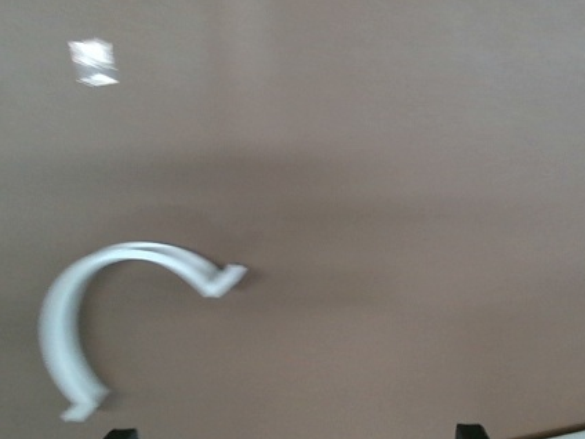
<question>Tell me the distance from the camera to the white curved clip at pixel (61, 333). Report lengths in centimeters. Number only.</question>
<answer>46.5</answer>
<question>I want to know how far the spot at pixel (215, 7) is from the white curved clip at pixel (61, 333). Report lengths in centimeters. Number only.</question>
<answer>29.5</answer>
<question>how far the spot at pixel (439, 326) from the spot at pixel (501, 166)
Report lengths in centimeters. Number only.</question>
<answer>13.9</answer>
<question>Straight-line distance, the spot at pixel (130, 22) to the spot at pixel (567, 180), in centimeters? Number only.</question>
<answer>35.0</answer>
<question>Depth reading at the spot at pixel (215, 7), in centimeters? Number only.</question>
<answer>39.9</answer>
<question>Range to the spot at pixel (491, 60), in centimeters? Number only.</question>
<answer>38.2</answer>
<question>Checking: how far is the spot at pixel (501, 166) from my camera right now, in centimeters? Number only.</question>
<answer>39.8</answer>
